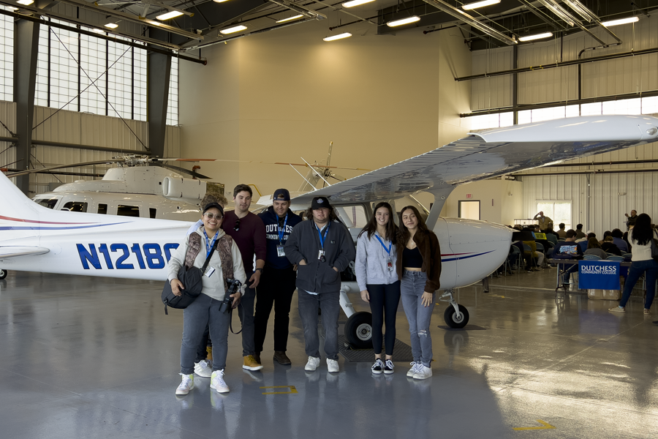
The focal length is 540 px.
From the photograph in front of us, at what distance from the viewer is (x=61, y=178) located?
61.6 ft

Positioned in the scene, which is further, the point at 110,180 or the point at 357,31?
the point at 357,31

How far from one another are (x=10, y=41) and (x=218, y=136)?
285 inches

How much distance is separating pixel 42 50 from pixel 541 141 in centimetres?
1881

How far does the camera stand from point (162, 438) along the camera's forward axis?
3230mm

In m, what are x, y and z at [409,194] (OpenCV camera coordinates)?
(0.93, -0.28, 6.25)

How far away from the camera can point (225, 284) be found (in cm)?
404

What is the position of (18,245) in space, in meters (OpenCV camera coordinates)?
(-3.63, 0.30, 6.37)

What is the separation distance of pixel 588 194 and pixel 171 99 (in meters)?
17.6

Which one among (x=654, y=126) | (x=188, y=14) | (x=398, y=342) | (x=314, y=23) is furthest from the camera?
(x=314, y=23)

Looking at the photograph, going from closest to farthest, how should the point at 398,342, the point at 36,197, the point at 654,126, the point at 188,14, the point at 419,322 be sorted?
the point at 654,126 < the point at 419,322 < the point at 398,342 < the point at 36,197 < the point at 188,14

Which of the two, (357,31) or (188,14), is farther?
(357,31)

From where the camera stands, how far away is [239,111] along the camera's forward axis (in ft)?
65.6

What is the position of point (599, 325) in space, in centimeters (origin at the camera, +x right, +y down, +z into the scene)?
(340, 133, 684)

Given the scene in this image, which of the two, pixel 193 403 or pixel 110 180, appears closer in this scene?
pixel 193 403

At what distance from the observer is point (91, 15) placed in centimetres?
1936

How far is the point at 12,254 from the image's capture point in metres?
6.16

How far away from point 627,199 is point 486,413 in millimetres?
20913

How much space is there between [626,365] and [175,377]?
4.00 m

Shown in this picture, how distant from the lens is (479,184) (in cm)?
2278

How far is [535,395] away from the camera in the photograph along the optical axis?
4.06 metres

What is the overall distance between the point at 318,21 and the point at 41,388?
1863 centimetres

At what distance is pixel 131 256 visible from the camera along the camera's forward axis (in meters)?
5.79
